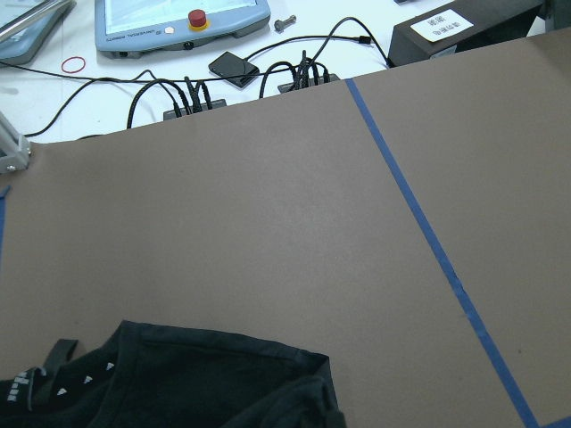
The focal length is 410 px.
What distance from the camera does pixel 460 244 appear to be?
1.243 ft

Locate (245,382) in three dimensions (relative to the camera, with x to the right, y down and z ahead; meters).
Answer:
(-0.031, 0.129, 0.313)

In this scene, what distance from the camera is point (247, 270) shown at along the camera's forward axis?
0.37 m

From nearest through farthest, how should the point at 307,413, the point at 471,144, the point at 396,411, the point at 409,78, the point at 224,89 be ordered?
the point at 307,413, the point at 396,411, the point at 471,144, the point at 409,78, the point at 224,89

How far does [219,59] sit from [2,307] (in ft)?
1.59

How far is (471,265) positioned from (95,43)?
0.66m

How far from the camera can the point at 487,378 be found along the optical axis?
12.49 inches

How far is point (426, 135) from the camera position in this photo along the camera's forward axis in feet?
1.48

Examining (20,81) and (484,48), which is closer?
(484,48)

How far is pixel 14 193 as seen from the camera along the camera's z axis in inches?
16.64

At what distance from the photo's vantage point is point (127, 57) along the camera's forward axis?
0.70 meters

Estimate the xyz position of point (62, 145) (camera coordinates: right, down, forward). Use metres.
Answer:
(-0.247, -0.074, 0.453)

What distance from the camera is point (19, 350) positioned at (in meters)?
0.34

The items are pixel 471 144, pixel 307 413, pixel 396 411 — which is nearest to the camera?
pixel 307 413

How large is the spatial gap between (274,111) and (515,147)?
26.4 cm

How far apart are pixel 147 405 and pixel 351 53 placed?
600 millimetres

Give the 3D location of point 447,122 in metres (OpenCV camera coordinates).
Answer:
(0.179, -0.100, 0.459)

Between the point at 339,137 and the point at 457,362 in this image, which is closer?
the point at 457,362

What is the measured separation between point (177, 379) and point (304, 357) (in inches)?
3.94

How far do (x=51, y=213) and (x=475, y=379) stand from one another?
40.9 centimetres

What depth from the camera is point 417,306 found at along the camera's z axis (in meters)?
0.35

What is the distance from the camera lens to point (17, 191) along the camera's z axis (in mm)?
423

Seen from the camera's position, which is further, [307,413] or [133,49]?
[133,49]
